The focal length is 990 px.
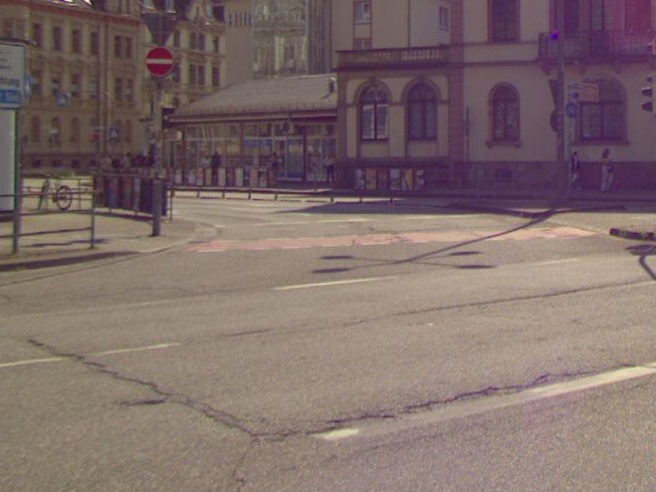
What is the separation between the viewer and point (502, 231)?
797 inches

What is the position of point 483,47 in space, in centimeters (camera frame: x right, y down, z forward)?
(657, -811, 4141)

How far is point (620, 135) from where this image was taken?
38600 millimetres

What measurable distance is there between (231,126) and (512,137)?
28.1 m

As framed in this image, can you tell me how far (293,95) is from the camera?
56754 mm

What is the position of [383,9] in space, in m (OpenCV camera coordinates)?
(4.17, -17.29, 75.08)

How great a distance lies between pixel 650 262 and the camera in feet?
43.2

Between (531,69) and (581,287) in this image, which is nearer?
(581,287)

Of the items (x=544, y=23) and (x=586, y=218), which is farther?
(x=544, y=23)

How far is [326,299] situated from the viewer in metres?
11.0

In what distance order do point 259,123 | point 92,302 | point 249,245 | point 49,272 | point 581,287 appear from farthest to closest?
point 259,123 > point 249,245 > point 49,272 > point 92,302 > point 581,287

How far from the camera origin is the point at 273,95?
192 feet

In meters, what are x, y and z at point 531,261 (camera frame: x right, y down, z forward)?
(2.94, 0.24, 14.21)

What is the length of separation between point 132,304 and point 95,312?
1.74 ft

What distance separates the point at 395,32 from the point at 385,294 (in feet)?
216

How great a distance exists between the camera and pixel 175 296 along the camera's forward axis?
11955 mm

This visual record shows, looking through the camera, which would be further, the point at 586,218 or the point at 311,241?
the point at 586,218

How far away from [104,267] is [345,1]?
209ft

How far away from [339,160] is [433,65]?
633 cm

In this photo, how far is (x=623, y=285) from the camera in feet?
35.4

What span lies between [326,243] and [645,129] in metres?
23.3

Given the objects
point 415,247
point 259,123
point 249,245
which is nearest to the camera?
point 415,247

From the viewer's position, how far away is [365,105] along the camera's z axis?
46125mm
